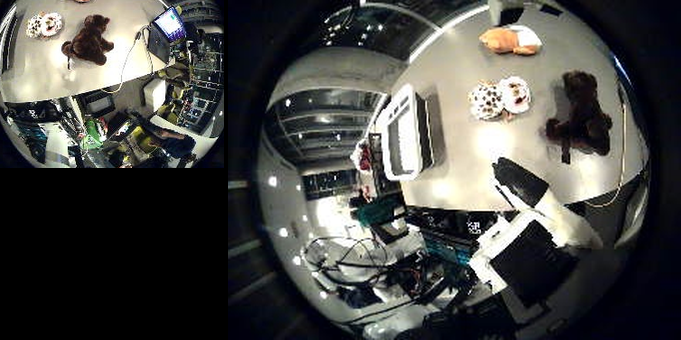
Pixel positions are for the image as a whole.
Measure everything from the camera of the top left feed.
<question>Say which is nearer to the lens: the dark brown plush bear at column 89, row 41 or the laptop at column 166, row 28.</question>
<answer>The closer one is the dark brown plush bear.</answer>
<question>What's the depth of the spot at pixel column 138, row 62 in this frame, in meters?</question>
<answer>0.379 meters from the camera.</answer>
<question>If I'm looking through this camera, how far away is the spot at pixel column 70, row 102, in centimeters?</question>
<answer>The camera is 59.3 centimeters from the spot at pixel column 70, row 102.</answer>
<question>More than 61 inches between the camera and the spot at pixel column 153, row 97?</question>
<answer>No.</answer>
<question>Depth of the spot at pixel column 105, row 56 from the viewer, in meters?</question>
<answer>Maybe 0.235 meters.</answer>
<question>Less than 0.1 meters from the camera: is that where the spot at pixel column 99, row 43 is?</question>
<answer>No.</answer>
